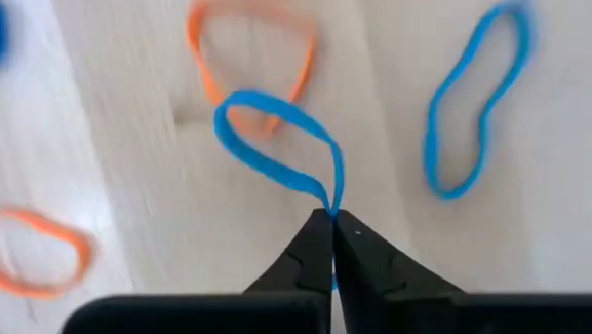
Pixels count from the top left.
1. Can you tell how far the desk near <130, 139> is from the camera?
7 in
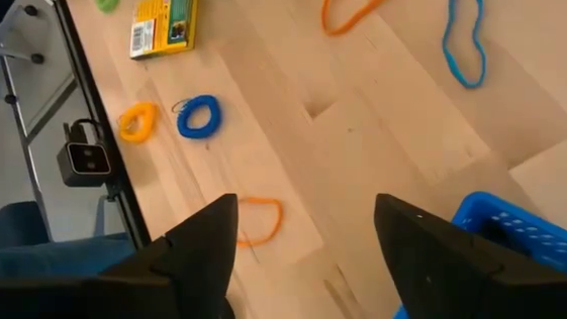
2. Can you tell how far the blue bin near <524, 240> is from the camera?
8 in
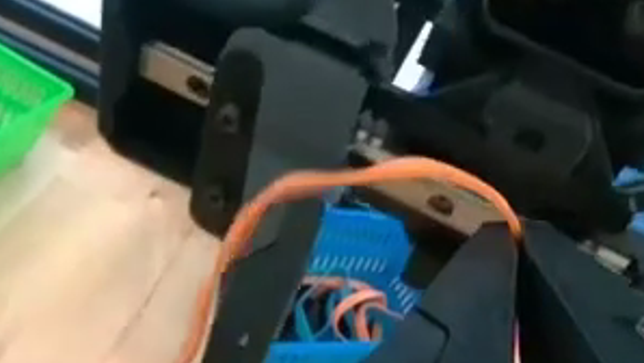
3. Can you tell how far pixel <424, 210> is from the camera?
6 in
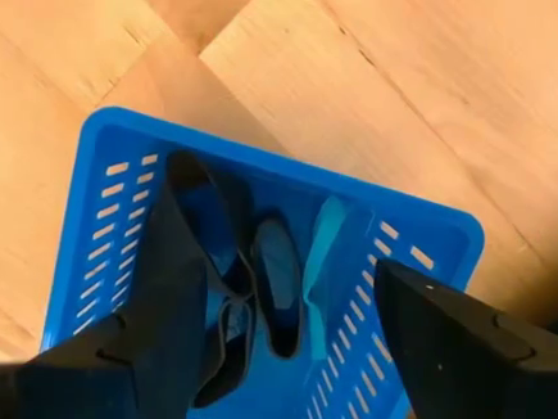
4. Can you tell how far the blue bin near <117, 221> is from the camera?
5 in
